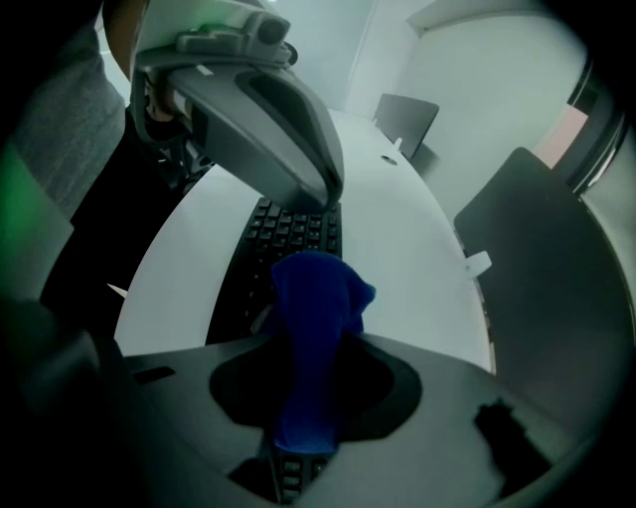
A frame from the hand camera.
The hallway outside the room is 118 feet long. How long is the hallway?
The hallway is 118 feet long.

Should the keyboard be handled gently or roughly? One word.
Gently

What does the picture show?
A wrist camera view shows a blue cloth over a black keyboard on a white table, with a grey gripper device above and dark chairs or panels alongside.

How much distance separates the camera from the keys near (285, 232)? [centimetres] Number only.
18.6

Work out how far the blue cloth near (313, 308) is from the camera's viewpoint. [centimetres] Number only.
9.1

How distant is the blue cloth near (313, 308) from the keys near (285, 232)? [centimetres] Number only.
11.9

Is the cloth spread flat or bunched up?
The cloth is bunched up.

